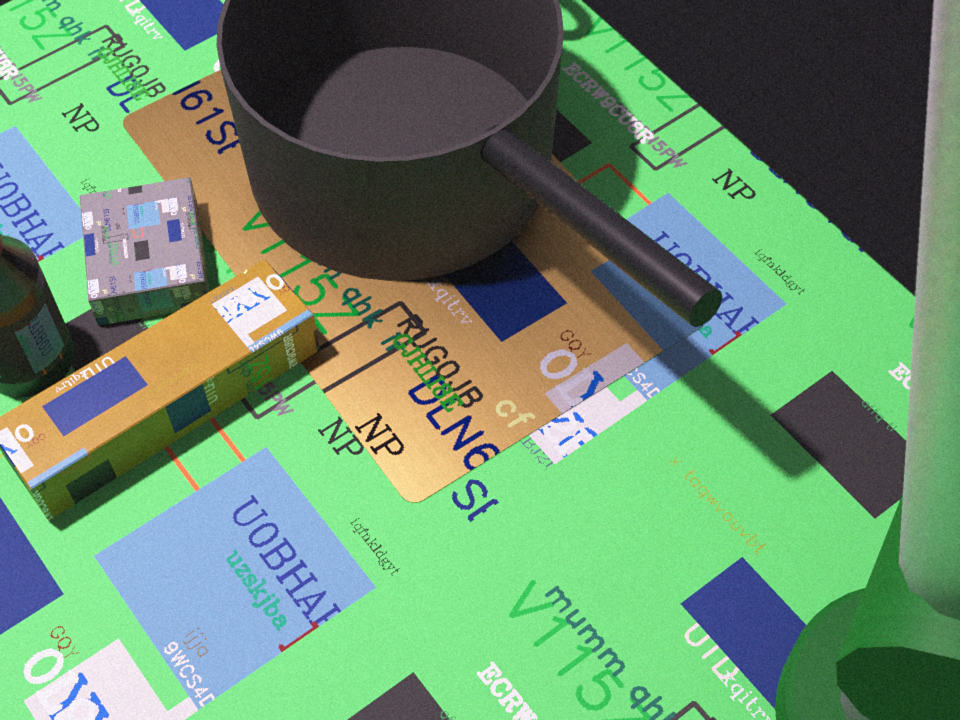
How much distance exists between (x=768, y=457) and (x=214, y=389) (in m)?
0.313

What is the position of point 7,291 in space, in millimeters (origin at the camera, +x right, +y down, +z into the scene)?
(-250, -36, 771)

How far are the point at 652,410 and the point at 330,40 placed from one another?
1.099 feet

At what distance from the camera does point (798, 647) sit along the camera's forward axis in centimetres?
72.3

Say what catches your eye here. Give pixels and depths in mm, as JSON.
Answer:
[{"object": "box", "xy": [143, 250], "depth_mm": 862}]

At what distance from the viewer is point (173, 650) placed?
2.488 ft

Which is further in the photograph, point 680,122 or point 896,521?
point 680,122

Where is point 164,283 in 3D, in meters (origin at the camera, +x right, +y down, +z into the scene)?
(-0.184, -0.045, 0.849)

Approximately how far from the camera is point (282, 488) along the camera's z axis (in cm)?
80.9

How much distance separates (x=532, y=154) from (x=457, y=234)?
0.093 metres

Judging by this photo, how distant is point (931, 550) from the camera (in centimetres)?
53.3

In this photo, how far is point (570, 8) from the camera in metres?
1.008

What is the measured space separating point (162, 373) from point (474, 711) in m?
0.251

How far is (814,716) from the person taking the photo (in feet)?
2.306

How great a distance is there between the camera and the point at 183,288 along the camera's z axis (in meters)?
0.853

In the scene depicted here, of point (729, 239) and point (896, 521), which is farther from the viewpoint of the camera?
point (729, 239)

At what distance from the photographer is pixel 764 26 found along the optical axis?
2.236 metres

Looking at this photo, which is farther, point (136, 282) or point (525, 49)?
point (525, 49)
